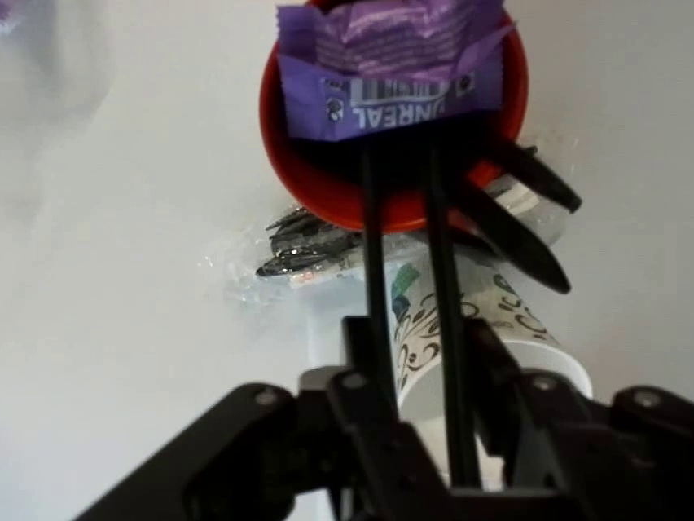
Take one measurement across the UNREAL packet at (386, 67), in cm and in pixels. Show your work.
Actual size ~ 6.8 cm
Edges: (281, 76), (501, 59)
Size in pixels = sqrt((501 - 281)**2 + (76 - 59)**2) = 221 px
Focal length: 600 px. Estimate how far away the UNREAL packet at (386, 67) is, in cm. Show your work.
Distance from the camera = focal length * actual size / size in pixels = 600 * 6.8 / 221 = 18.5 cm
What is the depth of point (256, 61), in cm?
28.8
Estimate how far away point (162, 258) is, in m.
0.349
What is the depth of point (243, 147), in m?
0.312
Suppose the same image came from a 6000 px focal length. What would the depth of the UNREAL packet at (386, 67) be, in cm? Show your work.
Distance from the camera = focal length * actual size / size in pixels = 6000 * 6.8 / 221 = 184.6 cm
